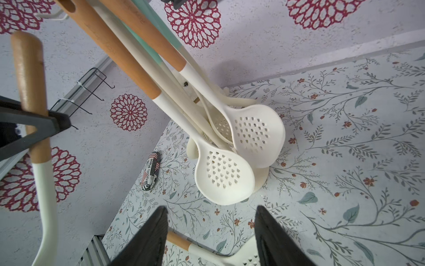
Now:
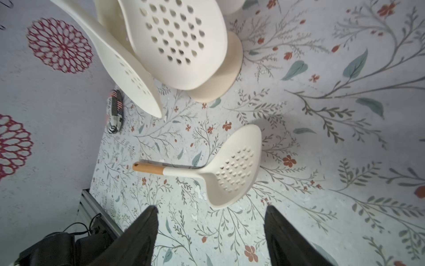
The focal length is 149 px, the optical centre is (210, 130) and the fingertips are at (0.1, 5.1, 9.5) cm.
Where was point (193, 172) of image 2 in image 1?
[217, 259]
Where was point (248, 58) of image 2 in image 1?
[273, 173]
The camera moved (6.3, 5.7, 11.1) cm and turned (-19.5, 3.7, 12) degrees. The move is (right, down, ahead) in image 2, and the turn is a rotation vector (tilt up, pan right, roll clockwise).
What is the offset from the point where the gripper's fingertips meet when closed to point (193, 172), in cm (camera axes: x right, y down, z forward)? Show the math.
Same point in image 1: (217, 259)
Lens distortion: small
Corrected for the turn = (217, 259) rotated by (19.5, -3.7, -12) degrees = (224, 186)
Parallax in x = 224 − 193 = 31 px
Pixels from centre = 224 − 210 = 14 px
Depth = (focal length × move right − pixels from centre × move ahead) ÷ parallax = (149 × 6.3 − 14 × 11.1) ÷ 31 = (938.7 − 155.4) ÷ 31 = 783.3 ÷ 31 = 25.3 cm
Right of the camera ≈ -2.9 cm
Down from the camera ≈ 6.7 cm
From the fingertips = (right, down, depth) − fingertips = (-2.9, 6.7, 25.3) − (0.1, 5.1, 9.5) = (-3.0, 1.6, 15.8) cm
Between the fingers? no
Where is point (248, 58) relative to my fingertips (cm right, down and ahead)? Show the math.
Same point in image 1: (273, 173)
Lens distortion: small, but non-square pixels can throw off triangulation
Depth by eye ≈ 25.3 cm
Right of the camera ≈ 6.4 cm
Down from the camera ≈ -11.4 cm
From the fingertips = (right, down, depth) − fingertips = (6.4, -11.4, 25.3) − (0.1, 5.1, 9.5) = (6.3, -16.5, 15.8) cm
Between the fingers? no
